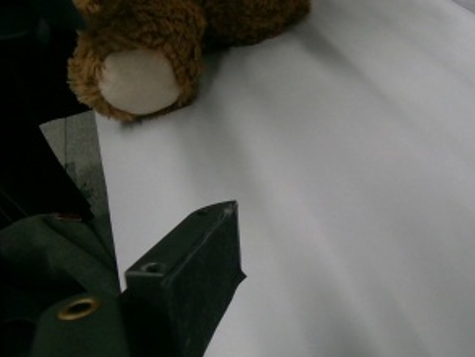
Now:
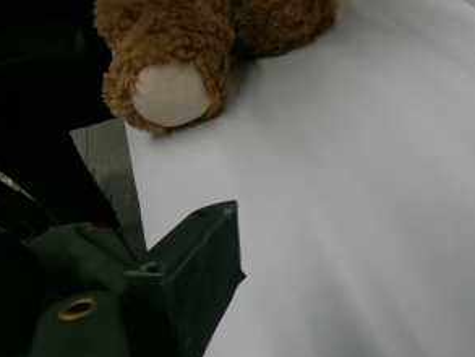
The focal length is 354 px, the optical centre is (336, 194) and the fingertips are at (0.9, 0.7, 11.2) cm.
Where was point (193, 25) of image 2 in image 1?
[161, 11]
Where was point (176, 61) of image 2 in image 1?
[143, 47]
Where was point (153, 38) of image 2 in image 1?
[118, 23]
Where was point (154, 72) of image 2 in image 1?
[121, 58]
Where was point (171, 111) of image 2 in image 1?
[139, 98]
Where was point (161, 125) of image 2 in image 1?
[130, 113]
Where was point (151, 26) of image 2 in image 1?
[116, 11]
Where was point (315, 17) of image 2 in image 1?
[288, 6]
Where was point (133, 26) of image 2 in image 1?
[99, 11]
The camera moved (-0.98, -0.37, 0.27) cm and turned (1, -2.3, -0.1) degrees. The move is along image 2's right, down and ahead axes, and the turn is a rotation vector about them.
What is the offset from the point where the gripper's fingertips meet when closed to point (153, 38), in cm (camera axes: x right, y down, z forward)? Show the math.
Match in image 1: (118, 23)
Lens distortion: small
Without the rotation = (118, 23) rotated by (-1, 2.3, 0.1) degrees = (139, 34)
Parallax in x = 139 - 153 = -14 px
Pixels from centre = 139 - 336 = -197 px
Depth = (focal length * move right - pixels from centre * move ahead) / parallax = (354 * (-0.98) - (-197) * 0.27) / (-14) = (-346.92 - (-53.19)) / (-14) = -293.73 / (-14) = 21.0 cm
Right of the camera: about -11.0 cm
Down from the camera: about -9.4 cm
From the fingertips = (right, down, depth) - fingertips = (-11.0, -9.4, 21.0) - (0.9, 0.7, 11.2) = (-11.9, -10.1, 9.8) cm
Would the fingertips close on that exact spot? no
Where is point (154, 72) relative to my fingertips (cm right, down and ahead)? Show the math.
Match in image 1: (121, 58)
Lens distortion: small, but there's too little parallax to triangulate reliably
Depth: about 21.4 cm
Right of the camera: about -11.1 cm
Down from the camera: about -7.5 cm
From the fingertips = (right, down, depth) - fingertips = (-11.1, -7.5, 21.4) - (0.9, 0.7, 11.2) = (-12.0, -8.2, 10.2) cm
Would the fingertips close on that exact spot? no
